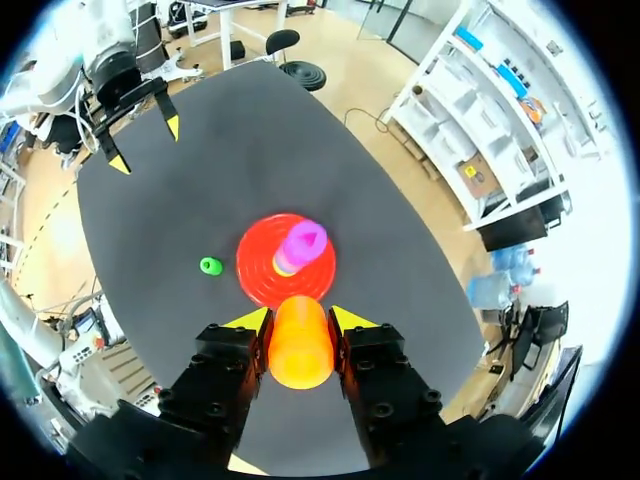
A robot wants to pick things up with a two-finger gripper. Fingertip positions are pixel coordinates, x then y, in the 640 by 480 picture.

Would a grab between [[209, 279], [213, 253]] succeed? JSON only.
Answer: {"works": true}

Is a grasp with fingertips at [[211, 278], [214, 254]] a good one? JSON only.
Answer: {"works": true}

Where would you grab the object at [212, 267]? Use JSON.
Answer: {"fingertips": [[210, 279], [216, 253]]}

